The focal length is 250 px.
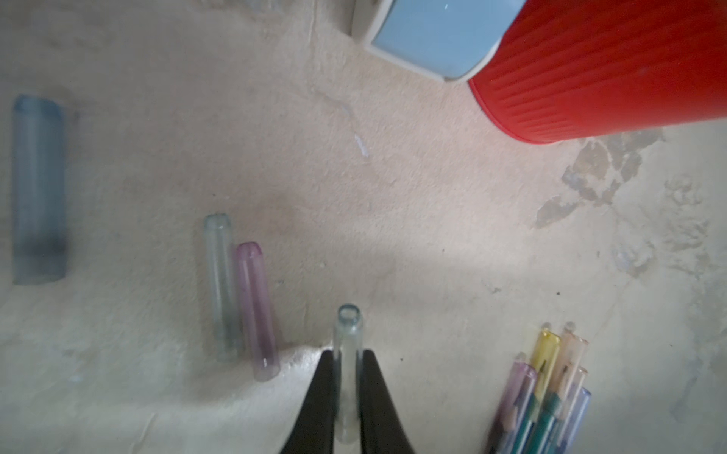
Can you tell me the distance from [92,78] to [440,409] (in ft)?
0.596

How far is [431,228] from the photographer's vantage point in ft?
0.370

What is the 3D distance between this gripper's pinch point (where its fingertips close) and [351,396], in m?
0.023

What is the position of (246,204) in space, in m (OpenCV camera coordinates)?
(-0.036, -0.005, 0.088)

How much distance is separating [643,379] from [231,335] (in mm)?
284

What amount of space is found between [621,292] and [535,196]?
10.4 centimetres

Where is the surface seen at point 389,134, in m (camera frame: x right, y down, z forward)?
(0.015, -0.032, 0.101)

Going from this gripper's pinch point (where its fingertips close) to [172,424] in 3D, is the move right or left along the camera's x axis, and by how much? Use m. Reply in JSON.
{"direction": "left", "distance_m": 0.063}

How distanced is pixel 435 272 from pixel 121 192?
11.9 cm

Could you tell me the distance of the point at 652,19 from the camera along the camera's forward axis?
0.061 metres

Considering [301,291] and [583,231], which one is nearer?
[301,291]

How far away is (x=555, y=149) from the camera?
134mm

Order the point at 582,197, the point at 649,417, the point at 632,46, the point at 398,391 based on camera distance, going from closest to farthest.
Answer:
the point at 632,46
the point at 398,391
the point at 582,197
the point at 649,417

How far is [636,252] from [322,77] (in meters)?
0.222

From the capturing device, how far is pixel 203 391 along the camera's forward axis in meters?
0.090

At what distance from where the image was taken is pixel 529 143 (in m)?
0.126

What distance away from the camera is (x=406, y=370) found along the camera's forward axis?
11.7cm

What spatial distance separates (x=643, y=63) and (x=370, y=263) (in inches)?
3.83

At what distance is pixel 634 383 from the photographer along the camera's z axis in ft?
0.601

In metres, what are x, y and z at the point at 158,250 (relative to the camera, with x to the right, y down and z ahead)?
(-0.062, 0.009, 0.082)

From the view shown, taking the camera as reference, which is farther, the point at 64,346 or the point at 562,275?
the point at 562,275

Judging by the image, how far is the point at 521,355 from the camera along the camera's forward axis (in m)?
0.141

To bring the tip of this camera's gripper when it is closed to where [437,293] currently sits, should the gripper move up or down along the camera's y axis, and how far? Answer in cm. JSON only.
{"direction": "up", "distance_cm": 1.9}

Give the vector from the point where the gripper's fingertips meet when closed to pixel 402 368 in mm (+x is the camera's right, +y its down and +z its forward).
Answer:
(23, 13, 21)

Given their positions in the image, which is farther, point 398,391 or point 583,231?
point 583,231

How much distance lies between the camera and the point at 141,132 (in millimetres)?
77

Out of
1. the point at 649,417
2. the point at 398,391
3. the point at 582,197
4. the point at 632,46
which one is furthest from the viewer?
the point at 649,417
